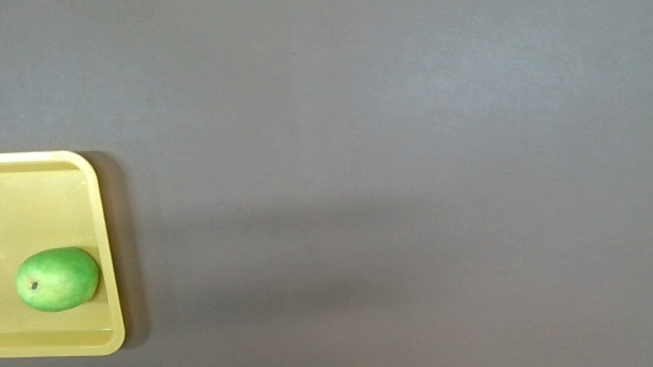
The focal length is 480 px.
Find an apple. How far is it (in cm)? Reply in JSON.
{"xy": [58, 278], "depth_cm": 55.8}
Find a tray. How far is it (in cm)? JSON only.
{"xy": [52, 193], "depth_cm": 59.6}
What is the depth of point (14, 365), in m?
0.662
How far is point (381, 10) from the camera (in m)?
0.521
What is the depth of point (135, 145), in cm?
57.4
